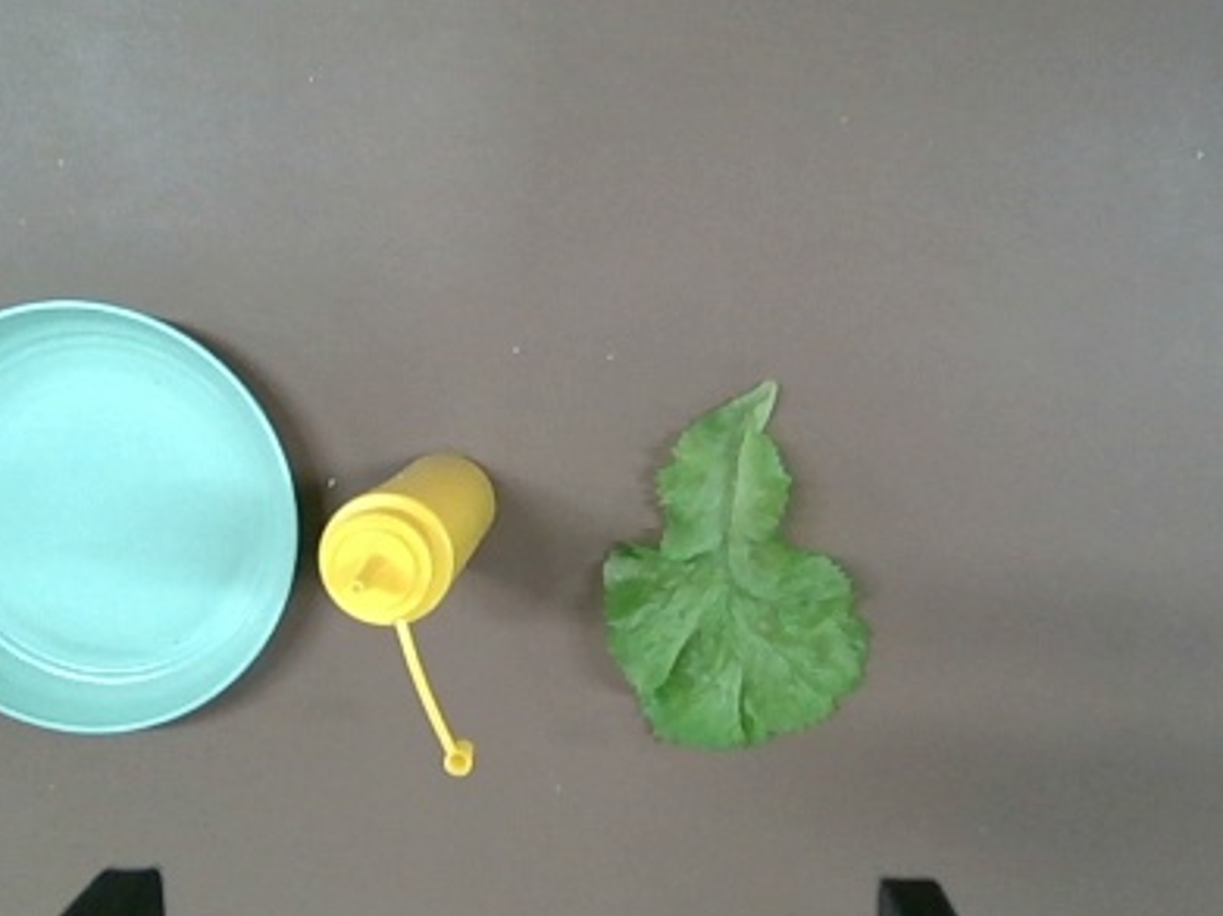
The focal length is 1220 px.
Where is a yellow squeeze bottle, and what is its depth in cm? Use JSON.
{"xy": [398, 539], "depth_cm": 41.2}
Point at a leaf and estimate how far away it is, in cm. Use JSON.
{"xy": [739, 633], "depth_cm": 55.9}
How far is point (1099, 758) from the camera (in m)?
0.573
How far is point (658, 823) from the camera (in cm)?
58.3
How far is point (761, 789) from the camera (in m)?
0.580
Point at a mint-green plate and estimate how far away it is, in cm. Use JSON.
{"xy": [79, 476], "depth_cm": 55.9}
